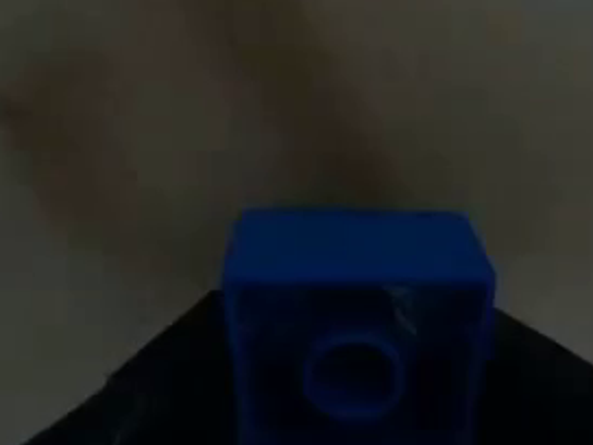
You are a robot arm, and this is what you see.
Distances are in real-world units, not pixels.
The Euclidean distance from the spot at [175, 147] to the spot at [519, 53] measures 5.3 cm.
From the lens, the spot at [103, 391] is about 7.2 cm away.
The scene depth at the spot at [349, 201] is 11.2 cm.
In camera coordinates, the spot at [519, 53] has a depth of 10.3 cm.
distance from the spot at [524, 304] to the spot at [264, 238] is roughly 4.7 cm
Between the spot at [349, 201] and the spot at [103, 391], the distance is 5.3 cm.
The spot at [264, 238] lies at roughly 9.9 cm from the camera.
